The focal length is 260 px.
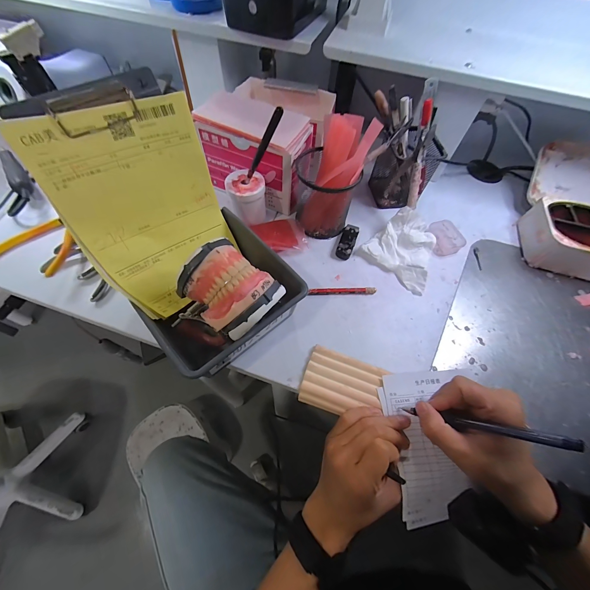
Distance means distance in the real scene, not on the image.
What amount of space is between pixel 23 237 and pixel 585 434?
0.782m

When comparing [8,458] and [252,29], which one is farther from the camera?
[8,458]

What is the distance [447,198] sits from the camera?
491mm

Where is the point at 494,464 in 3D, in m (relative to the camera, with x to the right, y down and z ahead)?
(0.171, 0.145, 0.226)

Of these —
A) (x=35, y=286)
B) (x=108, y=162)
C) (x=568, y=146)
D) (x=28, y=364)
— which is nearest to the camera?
(x=108, y=162)

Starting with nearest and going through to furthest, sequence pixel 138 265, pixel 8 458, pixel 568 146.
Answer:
1. pixel 138 265
2. pixel 568 146
3. pixel 8 458

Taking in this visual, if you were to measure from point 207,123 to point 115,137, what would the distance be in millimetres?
157

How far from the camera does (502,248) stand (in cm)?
43.0

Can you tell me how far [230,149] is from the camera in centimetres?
38.1

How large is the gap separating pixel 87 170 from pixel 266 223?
226 mm

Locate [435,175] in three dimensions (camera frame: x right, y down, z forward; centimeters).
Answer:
(26.8, -22.7, 50.2)

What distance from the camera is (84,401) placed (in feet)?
3.453

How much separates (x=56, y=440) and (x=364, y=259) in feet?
3.990

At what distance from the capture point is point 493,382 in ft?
1.044

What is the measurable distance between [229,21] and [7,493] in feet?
4.520

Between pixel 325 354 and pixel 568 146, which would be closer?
pixel 325 354

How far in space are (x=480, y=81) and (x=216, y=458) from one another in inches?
29.90

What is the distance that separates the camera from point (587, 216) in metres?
0.406

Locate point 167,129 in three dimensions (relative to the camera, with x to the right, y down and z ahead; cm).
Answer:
(-13.0, -16.9, 26.9)

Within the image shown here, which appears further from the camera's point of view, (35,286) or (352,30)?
(352,30)

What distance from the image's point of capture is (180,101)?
0.263 meters

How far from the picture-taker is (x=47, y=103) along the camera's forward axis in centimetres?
21.2

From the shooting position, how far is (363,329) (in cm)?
34.6
